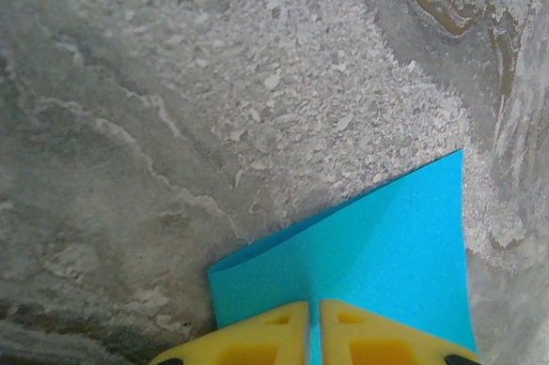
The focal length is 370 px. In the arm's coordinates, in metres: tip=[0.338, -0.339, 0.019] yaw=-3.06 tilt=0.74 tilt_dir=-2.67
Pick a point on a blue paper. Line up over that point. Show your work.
Blue paper: at (385, 253)
Going straight down, the gripper lands at: (305, 316)
Offset right in the image ~ 0.030 m
Offset up in the image ~ 0.011 m
Image right, in the arm's axes = (cos(yaw), sin(yaw)) = (cos(-3.06), sin(-3.06)) = (-0.997, -0.082)
Image up, in the arm's axes = (-sin(yaw), cos(yaw)) = (0.082, -0.997)
Move = offset right * image right + offset up * image up = 0.030 * (-0.997, -0.082) + 0.011 * (0.082, -0.997) = (-0.029, -0.013) m
New position = tip + move = (0.338, -0.339) + (-0.029, -0.013) = (0.309, -0.352) m
Length of the move = sqrt((-0.029)**2 + (-0.013)**2) = 0.032 m
Already lined up (within 0.02 m)? 0.032 >= 0.02, so no
